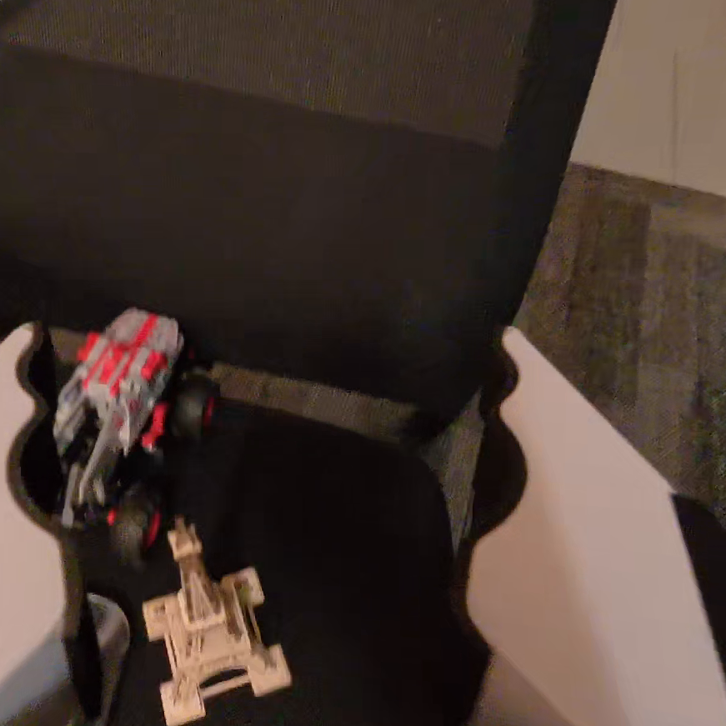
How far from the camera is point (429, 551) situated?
51.2cm

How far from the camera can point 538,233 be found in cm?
39.7

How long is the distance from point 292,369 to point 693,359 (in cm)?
118.3

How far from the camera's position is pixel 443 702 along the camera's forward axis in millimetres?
447

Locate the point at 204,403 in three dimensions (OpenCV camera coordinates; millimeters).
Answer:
(-131, 35, 524)

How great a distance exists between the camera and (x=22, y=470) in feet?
0.28

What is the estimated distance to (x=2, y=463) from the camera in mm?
86

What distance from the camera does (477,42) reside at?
13.56 inches

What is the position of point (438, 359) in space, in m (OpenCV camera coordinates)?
(0.044, 0.000, 0.450)

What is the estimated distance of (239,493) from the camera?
52.2 cm

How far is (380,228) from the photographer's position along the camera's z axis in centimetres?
40.3

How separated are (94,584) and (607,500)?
45.8 cm

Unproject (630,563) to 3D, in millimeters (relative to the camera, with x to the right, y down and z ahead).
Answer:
(30, 24, 83)

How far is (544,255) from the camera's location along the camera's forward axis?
62.62 inches
